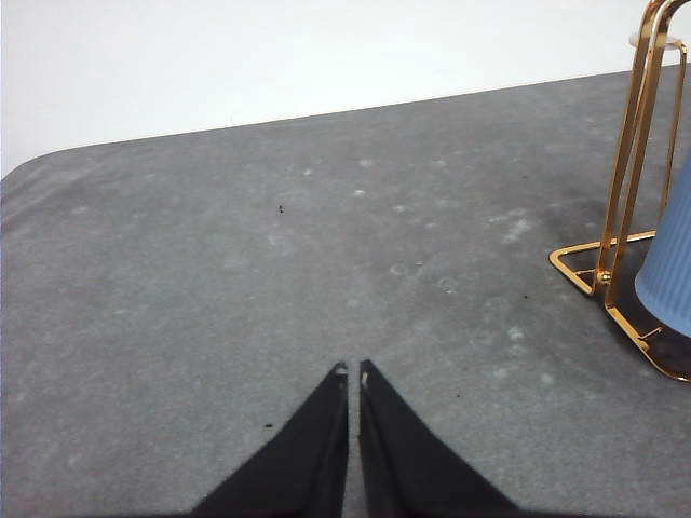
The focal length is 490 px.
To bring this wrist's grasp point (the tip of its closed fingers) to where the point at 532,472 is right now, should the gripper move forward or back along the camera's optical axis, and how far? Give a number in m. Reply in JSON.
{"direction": "forward", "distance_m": 0.102}

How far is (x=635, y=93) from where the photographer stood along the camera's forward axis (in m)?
0.243

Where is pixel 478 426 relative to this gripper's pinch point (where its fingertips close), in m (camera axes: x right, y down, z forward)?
(0.062, 0.055, 0.125)

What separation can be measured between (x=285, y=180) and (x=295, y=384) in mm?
285

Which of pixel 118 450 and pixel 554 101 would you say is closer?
pixel 118 450

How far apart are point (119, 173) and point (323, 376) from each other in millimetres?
431

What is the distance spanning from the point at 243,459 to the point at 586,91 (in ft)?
2.119

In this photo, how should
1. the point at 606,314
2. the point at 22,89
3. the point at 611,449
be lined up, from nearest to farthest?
the point at 611,449
the point at 606,314
the point at 22,89

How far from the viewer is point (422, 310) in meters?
0.325

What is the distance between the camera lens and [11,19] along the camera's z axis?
58.1cm

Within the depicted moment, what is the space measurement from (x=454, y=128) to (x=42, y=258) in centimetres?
45.5

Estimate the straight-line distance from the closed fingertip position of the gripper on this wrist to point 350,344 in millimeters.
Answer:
184

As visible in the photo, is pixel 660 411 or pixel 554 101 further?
pixel 554 101

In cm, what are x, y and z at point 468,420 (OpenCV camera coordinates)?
(5.8, 8.2, 25.2)

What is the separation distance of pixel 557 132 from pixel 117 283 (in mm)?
478

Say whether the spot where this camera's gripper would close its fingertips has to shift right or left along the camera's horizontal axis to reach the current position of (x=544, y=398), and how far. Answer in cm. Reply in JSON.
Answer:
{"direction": "right", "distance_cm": 9.9}

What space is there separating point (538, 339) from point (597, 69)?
569mm

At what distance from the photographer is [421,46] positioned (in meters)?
0.656

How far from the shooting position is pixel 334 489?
0.315 ft

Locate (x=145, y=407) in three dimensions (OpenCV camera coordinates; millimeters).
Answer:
(-118, 84, 280)

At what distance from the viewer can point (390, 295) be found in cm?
34.2

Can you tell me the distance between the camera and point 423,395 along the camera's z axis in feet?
0.876

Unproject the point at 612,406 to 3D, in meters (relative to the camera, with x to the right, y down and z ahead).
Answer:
(0.131, 0.075, 0.250)

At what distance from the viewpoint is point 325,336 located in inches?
12.34

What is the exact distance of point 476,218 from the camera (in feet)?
1.364

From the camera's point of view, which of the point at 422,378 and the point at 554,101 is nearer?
the point at 422,378

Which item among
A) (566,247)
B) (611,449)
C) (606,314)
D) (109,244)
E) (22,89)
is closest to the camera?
(611,449)
